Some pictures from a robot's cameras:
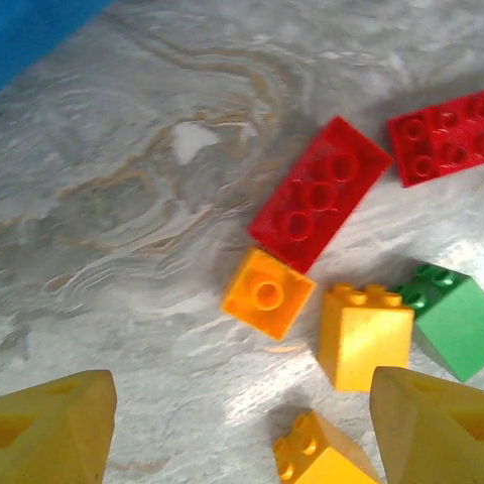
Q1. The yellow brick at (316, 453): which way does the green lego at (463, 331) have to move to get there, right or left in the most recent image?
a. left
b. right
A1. a

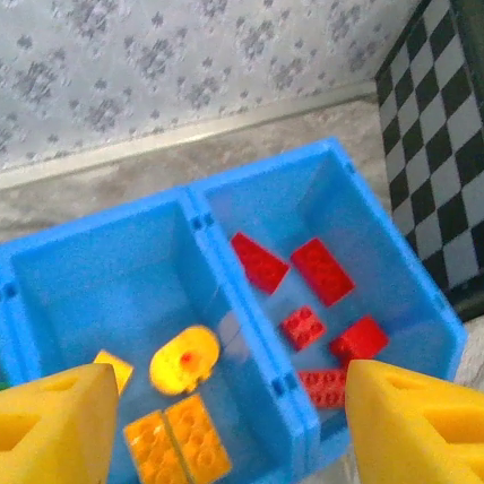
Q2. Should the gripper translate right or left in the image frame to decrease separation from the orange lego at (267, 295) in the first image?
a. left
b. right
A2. b

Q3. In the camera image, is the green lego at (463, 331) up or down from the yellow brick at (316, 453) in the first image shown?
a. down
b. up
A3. b

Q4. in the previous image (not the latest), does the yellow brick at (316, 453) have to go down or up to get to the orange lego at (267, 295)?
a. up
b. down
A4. a

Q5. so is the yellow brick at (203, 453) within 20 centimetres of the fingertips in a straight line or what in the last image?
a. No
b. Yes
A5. a

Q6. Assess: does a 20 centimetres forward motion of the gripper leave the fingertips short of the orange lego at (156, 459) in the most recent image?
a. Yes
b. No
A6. b

